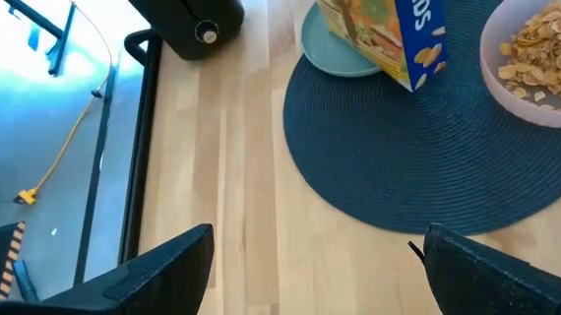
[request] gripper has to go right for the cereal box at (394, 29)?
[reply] Yes.
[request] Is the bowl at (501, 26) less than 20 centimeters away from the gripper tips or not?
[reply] No.
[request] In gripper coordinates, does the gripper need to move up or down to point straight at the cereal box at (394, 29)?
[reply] Up.
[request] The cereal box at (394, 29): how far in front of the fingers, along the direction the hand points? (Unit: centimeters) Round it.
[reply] 27 centimeters.
